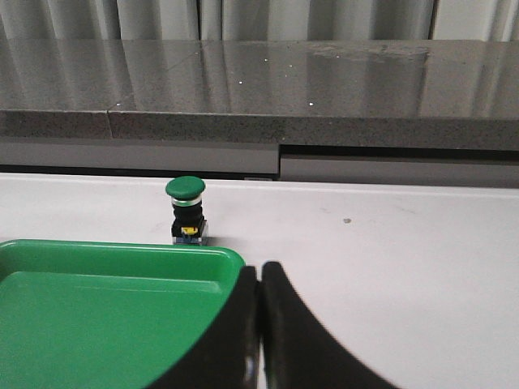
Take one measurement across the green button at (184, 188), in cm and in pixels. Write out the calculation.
Real span ≈ 3.7 cm
Edges: (165, 188), (204, 188)
Apparent span = 204 − 165 = 39 px
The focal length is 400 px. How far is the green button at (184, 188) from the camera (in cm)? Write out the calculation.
Distance from the camera = focal length × real span ÷ apparent span = 400 × 3.7 ÷ 39 = 37.9 cm
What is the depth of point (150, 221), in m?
0.471
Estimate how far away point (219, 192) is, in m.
0.530
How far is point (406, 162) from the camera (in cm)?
52.5
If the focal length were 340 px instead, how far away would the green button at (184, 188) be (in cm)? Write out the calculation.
Distance from the camera = focal length × real span ÷ apparent span = 340 × 3.7 ÷ 39 = 32.3 cm
